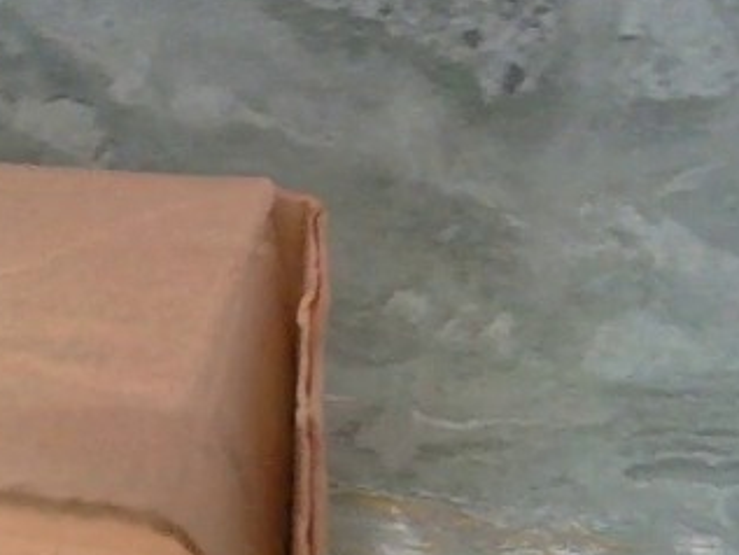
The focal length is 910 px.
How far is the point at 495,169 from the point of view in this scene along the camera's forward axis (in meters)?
0.113

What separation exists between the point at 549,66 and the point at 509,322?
1.24 inches

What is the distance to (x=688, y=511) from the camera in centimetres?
12.1

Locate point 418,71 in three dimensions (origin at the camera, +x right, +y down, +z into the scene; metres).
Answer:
(0.006, -0.025, 0.111)

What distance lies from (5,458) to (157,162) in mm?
60

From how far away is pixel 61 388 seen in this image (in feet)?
0.222

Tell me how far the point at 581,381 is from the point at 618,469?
0.013 meters

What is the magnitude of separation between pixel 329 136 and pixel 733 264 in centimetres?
5.1

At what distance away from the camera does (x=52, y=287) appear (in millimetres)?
76

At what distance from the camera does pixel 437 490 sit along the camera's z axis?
4.84 inches

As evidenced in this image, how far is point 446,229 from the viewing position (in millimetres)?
115

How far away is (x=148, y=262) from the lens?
0.079 metres

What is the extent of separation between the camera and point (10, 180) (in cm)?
8.7

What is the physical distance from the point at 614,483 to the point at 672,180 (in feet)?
0.129

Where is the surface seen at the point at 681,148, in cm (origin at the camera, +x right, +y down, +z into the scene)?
(3.6, -1.5, 11.1)

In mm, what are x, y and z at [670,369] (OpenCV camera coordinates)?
(37, 11, 117)

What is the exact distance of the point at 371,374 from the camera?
120mm

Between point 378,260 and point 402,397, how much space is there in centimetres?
1.9
